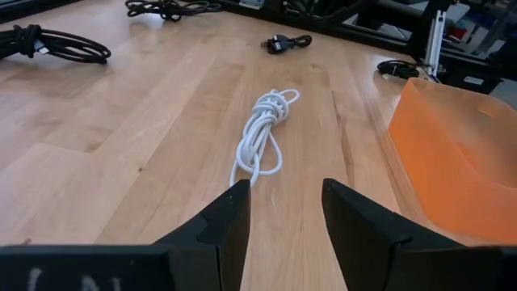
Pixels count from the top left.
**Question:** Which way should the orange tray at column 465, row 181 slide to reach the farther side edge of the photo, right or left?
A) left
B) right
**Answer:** A

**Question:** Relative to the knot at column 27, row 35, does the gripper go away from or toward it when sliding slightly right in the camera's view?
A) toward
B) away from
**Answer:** B

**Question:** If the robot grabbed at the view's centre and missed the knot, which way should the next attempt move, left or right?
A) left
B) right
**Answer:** A

